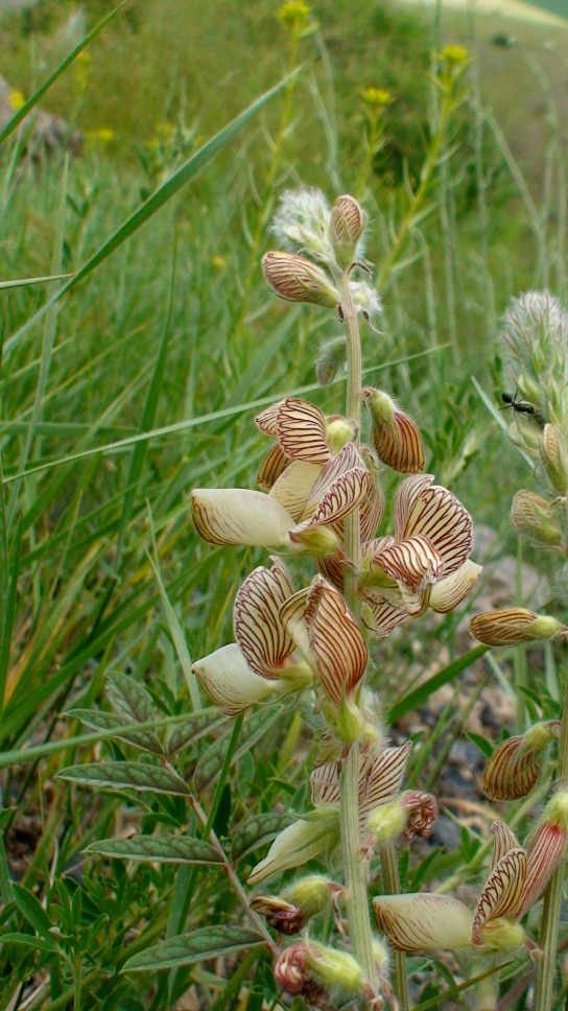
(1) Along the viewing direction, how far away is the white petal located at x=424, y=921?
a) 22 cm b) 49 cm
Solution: a) 22 cm
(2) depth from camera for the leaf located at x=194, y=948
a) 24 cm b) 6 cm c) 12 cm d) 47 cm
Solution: a) 24 cm
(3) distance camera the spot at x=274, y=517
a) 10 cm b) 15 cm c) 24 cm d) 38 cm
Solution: c) 24 cm
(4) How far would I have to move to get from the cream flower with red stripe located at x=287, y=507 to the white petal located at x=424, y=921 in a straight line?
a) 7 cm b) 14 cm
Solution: a) 7 cm
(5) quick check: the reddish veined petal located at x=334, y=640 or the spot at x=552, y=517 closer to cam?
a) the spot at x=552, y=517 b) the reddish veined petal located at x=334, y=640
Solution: b) the reddish veined petal located at x=334, y=640
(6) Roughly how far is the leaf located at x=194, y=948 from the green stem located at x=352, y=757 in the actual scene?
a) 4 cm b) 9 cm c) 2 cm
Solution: a) 4 cm
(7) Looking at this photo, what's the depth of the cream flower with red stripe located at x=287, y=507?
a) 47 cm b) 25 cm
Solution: b) 25 cm
